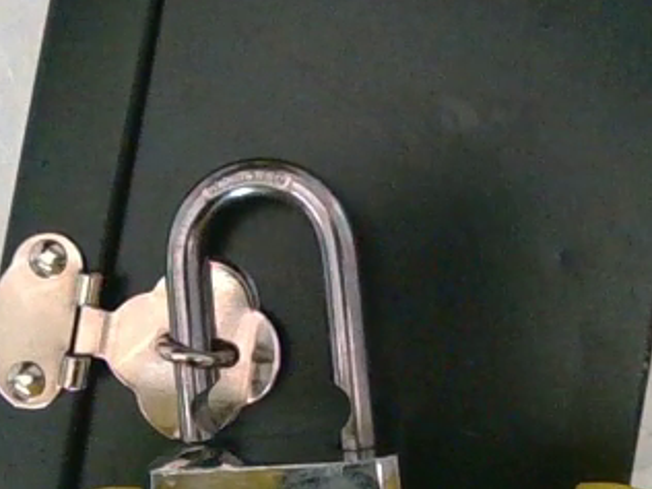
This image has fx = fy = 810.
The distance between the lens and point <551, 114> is 10 centimeters.
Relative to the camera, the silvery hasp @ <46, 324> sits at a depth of 11 centimeters.
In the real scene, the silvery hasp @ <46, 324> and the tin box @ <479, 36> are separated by 7 centimeters, point to point.
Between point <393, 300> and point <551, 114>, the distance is 3 centimeters.
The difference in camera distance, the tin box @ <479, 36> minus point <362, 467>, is 2 centimeters.
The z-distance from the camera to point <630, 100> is 10 centimeters.
